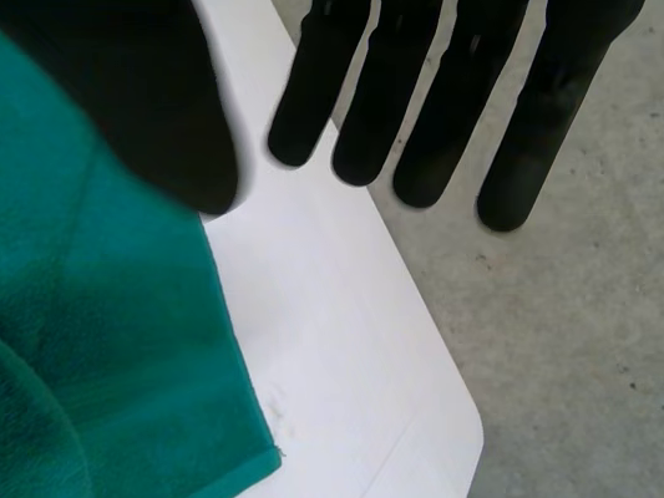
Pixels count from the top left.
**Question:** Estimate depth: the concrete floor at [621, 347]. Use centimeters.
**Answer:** 62.9cm

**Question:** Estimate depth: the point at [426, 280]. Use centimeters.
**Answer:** 73.6cm

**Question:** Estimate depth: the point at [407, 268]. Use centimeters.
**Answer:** 74.6cm

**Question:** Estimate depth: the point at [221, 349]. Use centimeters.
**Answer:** 37.0cm

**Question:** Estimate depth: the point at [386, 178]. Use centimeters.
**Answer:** 73.6cm

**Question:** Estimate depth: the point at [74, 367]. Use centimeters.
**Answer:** 28.3cm

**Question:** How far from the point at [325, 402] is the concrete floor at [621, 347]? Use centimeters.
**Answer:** 42.1cm

